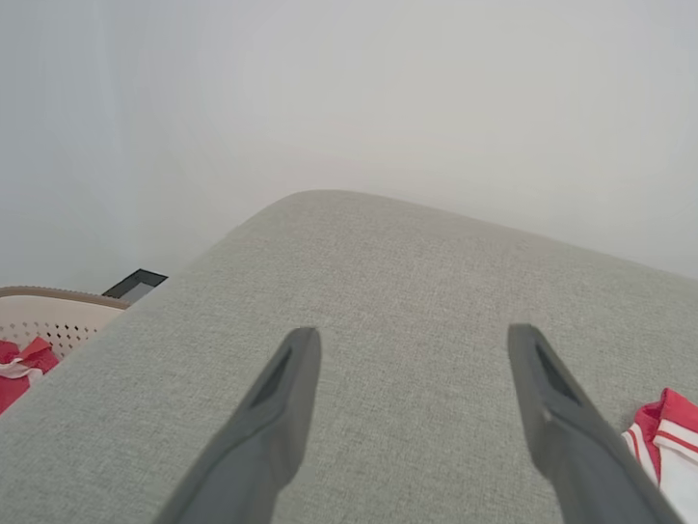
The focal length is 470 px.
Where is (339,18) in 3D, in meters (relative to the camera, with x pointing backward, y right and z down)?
(-0.627, -0.012, -0.319)

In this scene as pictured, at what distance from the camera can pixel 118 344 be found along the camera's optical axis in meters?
0.328

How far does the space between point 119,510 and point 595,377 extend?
0.288 metres

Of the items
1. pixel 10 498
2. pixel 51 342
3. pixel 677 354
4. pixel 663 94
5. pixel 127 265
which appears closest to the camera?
pixel 10 498

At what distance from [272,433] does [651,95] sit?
0.643 meters

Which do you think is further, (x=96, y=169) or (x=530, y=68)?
(x=96, y=169)

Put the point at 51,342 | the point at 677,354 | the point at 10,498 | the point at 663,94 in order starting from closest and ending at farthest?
the point at 10,498
the point at 677,354
the point at 663,94
the point at 51,342

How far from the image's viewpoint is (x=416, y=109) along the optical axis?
2.132ft

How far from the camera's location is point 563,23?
20.97 inches

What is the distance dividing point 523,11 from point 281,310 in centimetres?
46.2

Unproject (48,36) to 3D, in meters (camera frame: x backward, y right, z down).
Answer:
(-0.709, -0.416, -0.315)

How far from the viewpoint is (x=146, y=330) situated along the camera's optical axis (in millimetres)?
342

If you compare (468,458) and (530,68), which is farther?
(530,68)

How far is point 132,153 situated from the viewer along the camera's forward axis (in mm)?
874

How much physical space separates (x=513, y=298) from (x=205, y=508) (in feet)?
1.165

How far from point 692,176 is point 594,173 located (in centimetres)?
12.6

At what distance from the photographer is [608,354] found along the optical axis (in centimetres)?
33.0

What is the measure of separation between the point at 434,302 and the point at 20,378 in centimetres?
59.5

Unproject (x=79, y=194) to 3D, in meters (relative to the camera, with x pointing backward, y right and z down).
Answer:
(-0.845, -0.441, -0.112)

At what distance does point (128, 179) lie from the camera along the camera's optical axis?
909 mm

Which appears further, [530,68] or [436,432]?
[530,68]

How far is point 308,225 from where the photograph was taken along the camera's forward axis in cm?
48.7

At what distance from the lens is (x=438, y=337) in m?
0.340
